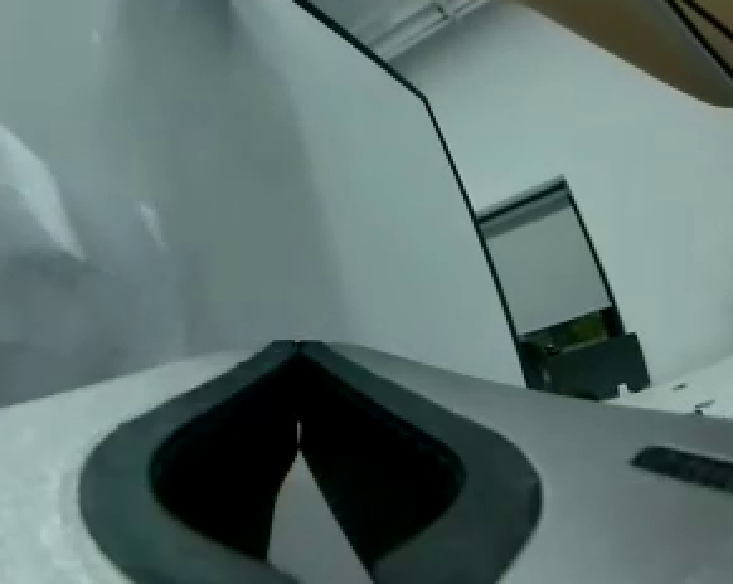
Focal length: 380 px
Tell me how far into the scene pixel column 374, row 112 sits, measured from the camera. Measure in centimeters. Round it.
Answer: 39 centimeters
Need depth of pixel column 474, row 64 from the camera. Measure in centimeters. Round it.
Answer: 189 centimeters
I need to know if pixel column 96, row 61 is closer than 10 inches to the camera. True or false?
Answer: true
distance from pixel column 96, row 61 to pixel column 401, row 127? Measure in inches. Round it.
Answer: 16 inches
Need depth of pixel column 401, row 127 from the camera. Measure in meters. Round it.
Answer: 0.46 meters
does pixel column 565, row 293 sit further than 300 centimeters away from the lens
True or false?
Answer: false
